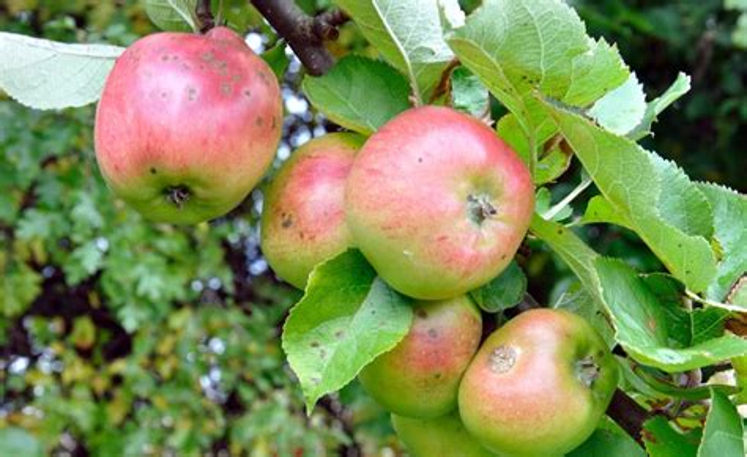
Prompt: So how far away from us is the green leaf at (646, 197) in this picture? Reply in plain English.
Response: The estimated depth of the green leaf at (646, 197) from the camera is 56.1 centimeters.

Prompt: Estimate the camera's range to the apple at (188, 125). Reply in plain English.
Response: From the lens, the apple at (188, 125) is about 58.9 centimeters away.

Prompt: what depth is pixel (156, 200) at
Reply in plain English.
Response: The camera depth at pixel (156, 200) is 61.9 centimeters.

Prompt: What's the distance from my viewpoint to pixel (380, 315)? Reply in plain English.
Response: The camera depth at pixel (380, 315) is 58.1 centimeters.

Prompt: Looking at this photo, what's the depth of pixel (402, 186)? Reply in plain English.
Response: Pixel (402, 186) lies at roughly 56.3 centimeters from the camera.

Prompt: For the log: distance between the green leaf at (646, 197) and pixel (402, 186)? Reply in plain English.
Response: In the real scene, the green leaf at (646, 197) and pixel (402, 186) are separated by 8.9 centimeters, point to point.

